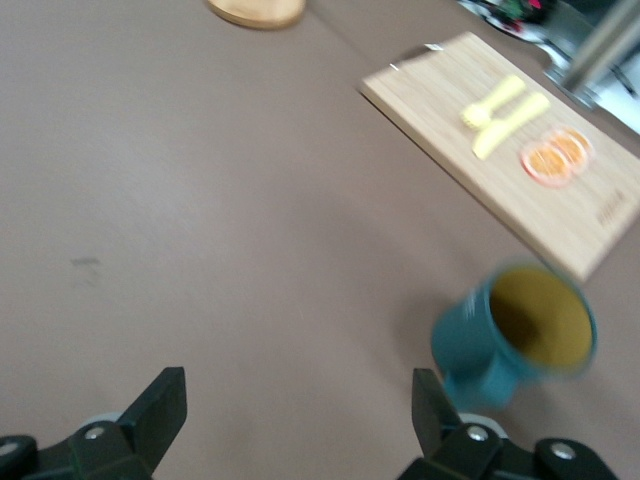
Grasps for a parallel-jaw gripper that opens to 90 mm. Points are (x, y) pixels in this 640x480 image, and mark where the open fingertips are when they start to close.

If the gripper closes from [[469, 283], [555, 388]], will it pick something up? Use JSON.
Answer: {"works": true}

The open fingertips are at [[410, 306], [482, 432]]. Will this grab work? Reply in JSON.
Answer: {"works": false, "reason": "misses"}

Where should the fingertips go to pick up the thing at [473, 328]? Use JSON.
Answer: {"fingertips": [[473, 279], [547, 392]]}

